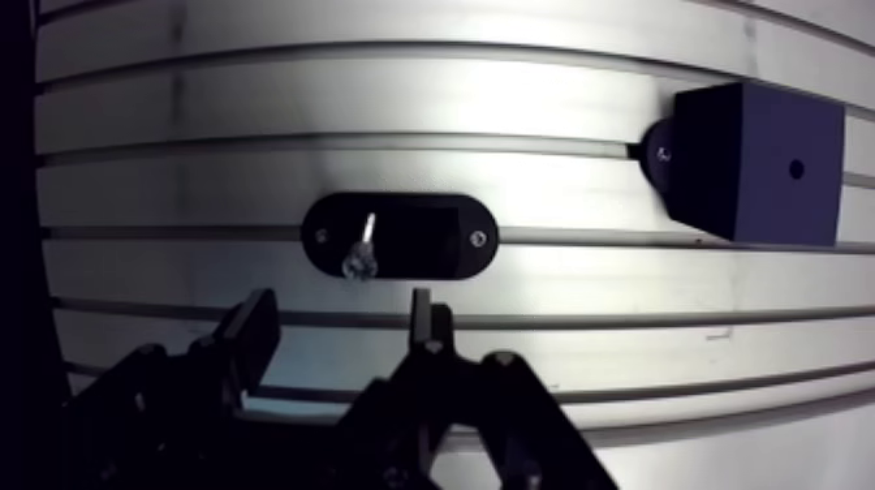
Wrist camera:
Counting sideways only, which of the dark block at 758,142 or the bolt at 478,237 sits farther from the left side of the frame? The dark block.
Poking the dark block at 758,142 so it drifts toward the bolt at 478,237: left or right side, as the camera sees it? Right.
